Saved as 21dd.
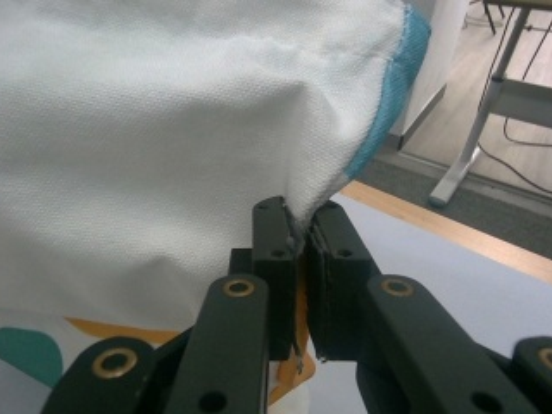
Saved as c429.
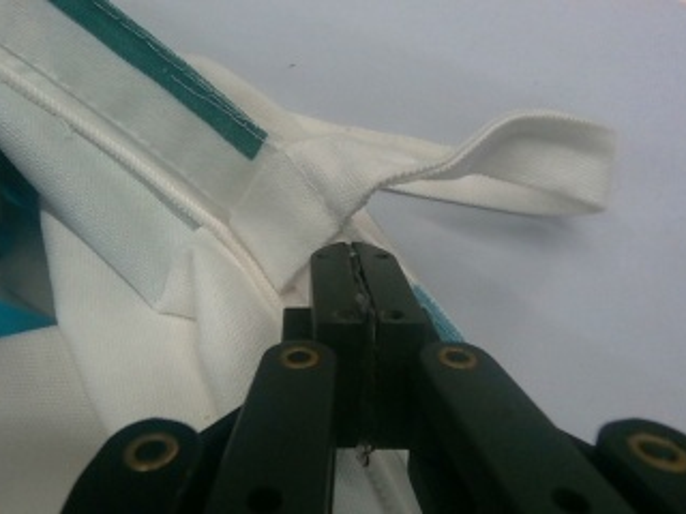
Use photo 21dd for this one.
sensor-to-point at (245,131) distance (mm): 111
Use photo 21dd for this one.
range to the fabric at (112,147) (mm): 120
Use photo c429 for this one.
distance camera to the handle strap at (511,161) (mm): 143
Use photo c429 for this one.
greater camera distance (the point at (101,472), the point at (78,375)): point at (78,375)
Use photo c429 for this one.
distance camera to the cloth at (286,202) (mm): 130
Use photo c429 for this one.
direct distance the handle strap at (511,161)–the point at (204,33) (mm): 159
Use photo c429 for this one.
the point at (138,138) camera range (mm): 135
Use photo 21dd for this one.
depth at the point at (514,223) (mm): 1398
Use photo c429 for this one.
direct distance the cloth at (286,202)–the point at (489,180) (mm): 76
